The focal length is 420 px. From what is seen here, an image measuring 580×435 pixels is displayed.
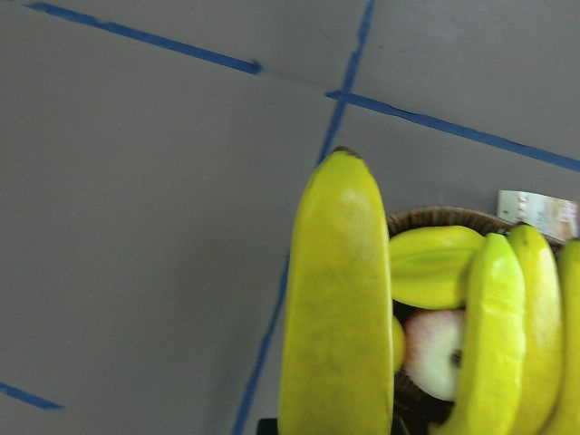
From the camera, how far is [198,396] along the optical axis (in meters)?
0.42

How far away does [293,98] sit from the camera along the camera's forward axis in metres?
0.42

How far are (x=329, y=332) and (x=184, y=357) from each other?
1.088 ft

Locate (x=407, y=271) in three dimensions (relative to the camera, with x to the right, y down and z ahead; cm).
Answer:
(9.5, 4.5, 34.4)

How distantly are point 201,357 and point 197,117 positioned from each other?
0.803ft

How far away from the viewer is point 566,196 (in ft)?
1.31

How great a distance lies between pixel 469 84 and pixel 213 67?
0.26 meters

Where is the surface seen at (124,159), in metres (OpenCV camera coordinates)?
(-0.173, -0.058, 0.435)

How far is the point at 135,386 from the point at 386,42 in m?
0.43

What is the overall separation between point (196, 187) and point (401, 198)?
207 millimetres

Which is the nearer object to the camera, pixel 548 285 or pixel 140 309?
pixel 548 285

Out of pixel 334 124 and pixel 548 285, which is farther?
pixel 334 124

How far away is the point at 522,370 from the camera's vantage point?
11.93 inches

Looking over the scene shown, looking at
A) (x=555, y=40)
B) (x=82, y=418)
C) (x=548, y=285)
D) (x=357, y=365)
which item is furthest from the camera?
(x=82, y=418)

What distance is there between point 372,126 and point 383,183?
0.06 metres

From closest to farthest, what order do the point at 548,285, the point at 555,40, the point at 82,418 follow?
the point at 548,285 → the point at 555,40 → the point at 82,418

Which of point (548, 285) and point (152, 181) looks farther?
point (152, 181)

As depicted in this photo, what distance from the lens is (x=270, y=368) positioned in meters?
0.42

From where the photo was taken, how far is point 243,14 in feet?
1.40

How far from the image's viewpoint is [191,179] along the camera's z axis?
42.9cm

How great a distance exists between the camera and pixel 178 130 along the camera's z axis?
43.1cm

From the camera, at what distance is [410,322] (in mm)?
349

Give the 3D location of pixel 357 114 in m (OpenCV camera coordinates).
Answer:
(0.066, -0.101, 0.416)
